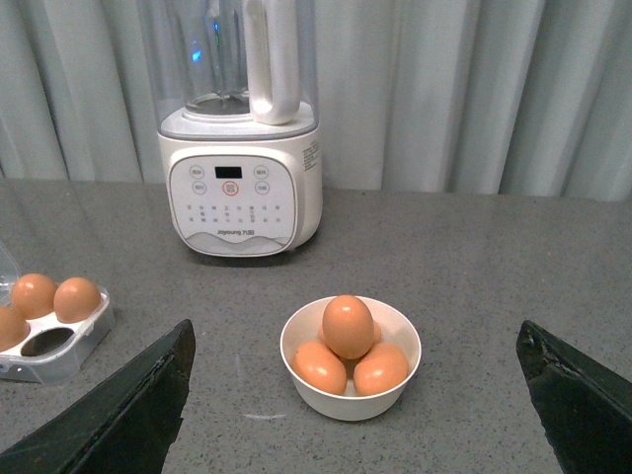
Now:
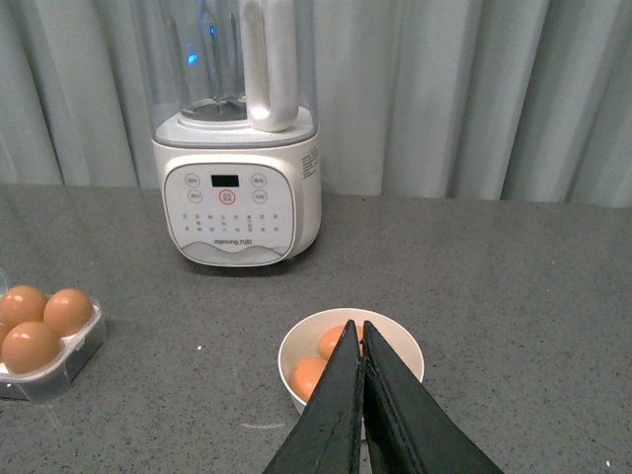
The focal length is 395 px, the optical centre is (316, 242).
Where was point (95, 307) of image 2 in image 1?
[103, 295]
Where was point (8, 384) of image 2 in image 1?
[19, 368]
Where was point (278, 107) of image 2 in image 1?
[280, 101]
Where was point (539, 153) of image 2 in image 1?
[537, 148]
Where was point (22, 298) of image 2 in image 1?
[33, 286]
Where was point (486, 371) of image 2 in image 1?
[481, 356]
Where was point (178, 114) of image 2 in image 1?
[182, 108]
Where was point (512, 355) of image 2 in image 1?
[507, 340]
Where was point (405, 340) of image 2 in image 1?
[403, 326]
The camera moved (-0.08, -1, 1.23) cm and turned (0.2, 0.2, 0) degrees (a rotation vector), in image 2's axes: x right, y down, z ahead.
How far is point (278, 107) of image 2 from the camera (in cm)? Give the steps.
Same point in image 1: (280, 101)
Lens distortion: small
Corrected for the turn = (280, 101) rotated by (-0.2, -0.2, 0) degrees = (279, 103)
Parallax in y = 103 - 107 = -4 px, too small to triangulate
Estimated depth ≈ 41.3 cm
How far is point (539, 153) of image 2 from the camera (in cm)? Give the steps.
Same point in image 1: (537, 148)
Lens distortion: small
Corrected for the turn = (537, 148) rotated by (-0.2, -0.2, 0) degrees = (535, 150)
Parallax in x = 535 - 539 = -4 px, too small to triangulate
Estimated depth ≈ 69.0 cm
